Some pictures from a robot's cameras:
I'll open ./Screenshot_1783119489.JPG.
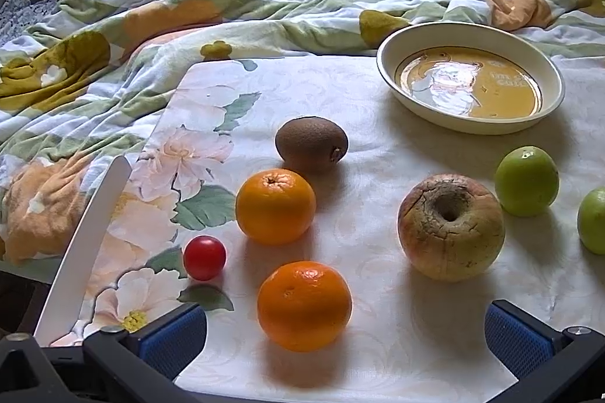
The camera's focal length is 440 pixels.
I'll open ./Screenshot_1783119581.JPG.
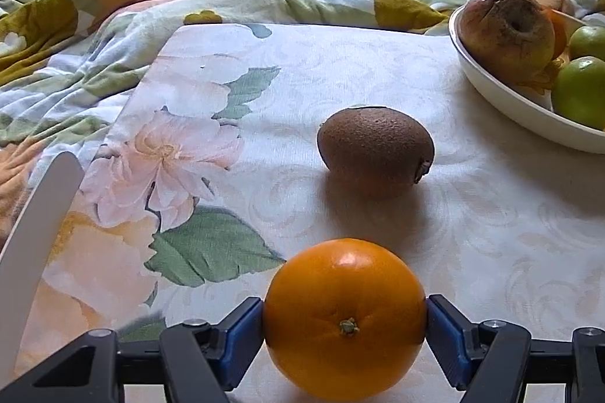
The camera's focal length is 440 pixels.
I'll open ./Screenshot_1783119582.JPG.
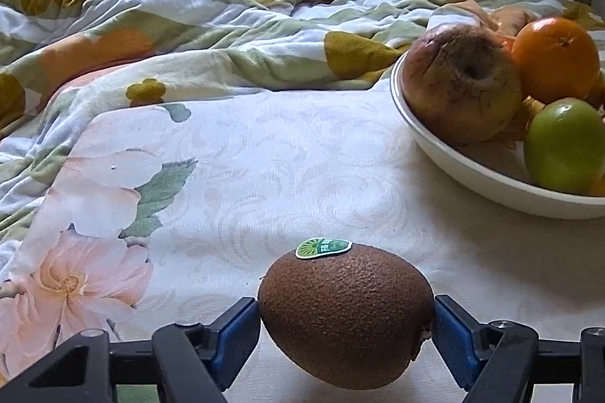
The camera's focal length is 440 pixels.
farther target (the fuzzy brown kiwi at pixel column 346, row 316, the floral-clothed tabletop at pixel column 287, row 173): The floral-clothed tabletop
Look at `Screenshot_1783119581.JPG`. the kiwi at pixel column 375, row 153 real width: 59 millimetres
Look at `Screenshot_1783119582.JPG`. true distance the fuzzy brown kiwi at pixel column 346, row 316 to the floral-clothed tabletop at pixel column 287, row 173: 145 millimetres
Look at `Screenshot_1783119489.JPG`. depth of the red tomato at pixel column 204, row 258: 291 millimetres
